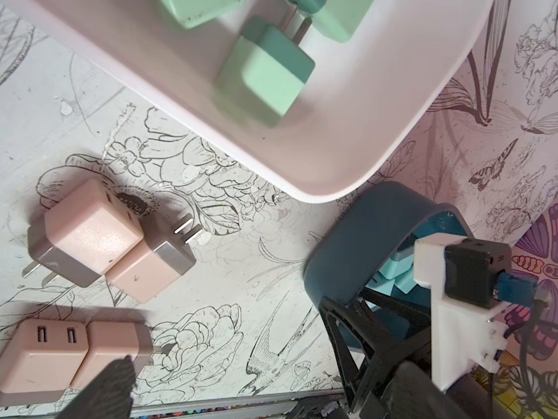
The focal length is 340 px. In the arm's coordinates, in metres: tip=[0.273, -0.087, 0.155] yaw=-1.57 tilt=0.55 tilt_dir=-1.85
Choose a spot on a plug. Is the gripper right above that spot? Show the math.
Plug: pixel (44, 351)
Going straight down, the gripper lands at: (137, 151)
Error right in the image ≈ -0.081 m
Error up in the image ≈ -0.097 m
Image right, in the arm's axes = (cos(yaw), sin(yaw)) = (cos(-1.57), sin(-1.57)) = (0.001, -1.000)
Image up, in the arm's axes = (-sin(yaw), cos(yaw)) = (1.000, 0.001)
Move = error right · image right + error up · image up = -0.081 · (0.001, -1.000) + (-0.097) · (1.000, 0.001) = (-0.097, 0.081) m
Goal = tip + move = (0.273, -0.087) + (-0.097, 0.081) = (0.176, -0.006) m
Length of the move = √((-0.097)² + 0.081²) = 0.126 m
Lined up (within 0.02 m)? 0.126 ≥ 0.02, so no
